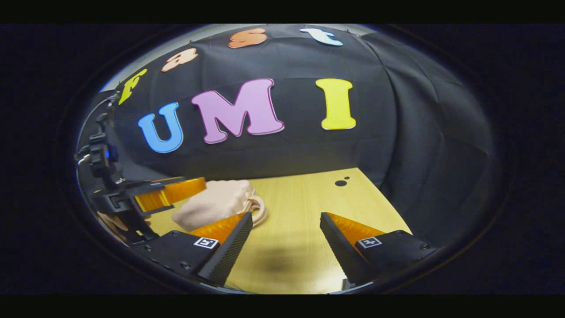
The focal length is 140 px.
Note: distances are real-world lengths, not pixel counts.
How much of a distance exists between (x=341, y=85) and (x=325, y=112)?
0.164m

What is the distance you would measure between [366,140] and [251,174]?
62.4cm

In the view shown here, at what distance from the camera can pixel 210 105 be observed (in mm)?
448

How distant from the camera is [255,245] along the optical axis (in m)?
0.310

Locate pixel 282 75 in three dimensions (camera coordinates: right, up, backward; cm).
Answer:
(-0.2, 36.3, -40.4)

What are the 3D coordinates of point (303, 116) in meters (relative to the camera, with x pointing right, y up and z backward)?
(0.082, 0.194, -0.507)

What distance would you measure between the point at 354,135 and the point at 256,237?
2.051 feet

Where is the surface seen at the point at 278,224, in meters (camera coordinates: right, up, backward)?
(-0.012, -0.241, -0.392)

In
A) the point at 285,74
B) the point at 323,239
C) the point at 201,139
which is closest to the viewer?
the point at 323,239

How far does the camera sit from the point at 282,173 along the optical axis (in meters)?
0.673

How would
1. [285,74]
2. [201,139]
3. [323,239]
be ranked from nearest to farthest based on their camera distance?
1. [323,239]
2. [285,74]
3. [201,139]

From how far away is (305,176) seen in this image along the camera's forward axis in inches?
26.41

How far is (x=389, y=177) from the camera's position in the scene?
2.063ft

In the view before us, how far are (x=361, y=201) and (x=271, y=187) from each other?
411 millimetres

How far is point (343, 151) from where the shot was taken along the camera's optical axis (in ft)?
1.994

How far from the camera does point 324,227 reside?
11.7 centimetres

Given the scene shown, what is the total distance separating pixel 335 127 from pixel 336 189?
12.00 inches

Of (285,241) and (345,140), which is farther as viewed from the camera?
(345,140)

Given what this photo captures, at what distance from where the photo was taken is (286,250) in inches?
11.13

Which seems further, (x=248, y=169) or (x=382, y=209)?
(x=248, y=169)

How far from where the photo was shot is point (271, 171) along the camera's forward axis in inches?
26.19

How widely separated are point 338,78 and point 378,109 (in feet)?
0.876
